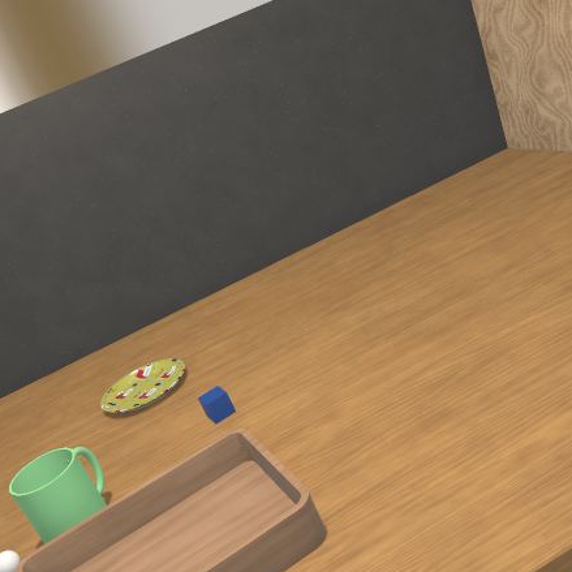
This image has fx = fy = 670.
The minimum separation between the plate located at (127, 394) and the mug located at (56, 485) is 200 mm.
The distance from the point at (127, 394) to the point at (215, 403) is 268 mm.
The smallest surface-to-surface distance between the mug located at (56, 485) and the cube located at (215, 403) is 162 mm.
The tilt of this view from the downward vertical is 70 degrees.
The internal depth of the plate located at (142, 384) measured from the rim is 12 mm.
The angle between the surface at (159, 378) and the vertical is 89 degrees.
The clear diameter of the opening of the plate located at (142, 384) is 145 mm.
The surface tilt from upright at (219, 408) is 0 degrees.
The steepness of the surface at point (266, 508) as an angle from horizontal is 0 degrees.
